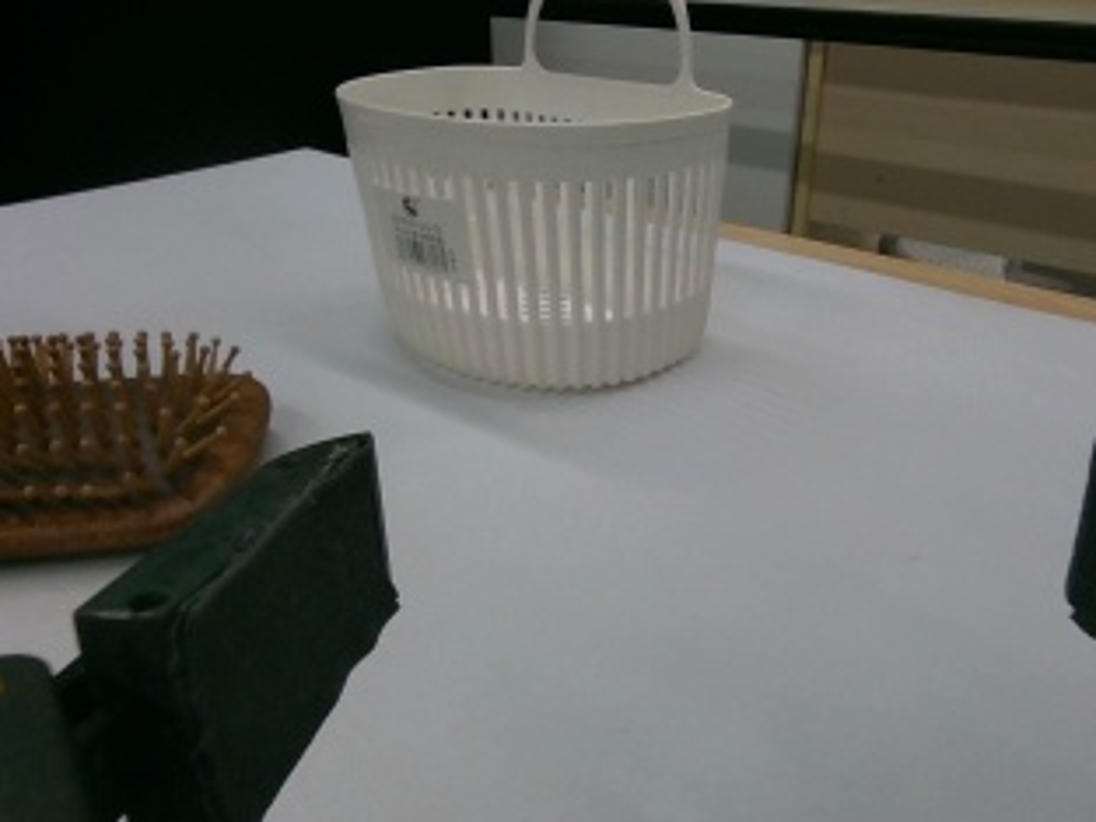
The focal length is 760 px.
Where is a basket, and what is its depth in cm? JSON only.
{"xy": [540, 176], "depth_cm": 24.5}
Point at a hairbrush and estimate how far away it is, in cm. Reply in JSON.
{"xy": [92, 435], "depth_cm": 21.3}
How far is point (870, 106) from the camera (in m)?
1.356
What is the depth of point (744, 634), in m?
0.189
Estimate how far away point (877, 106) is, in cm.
135.1
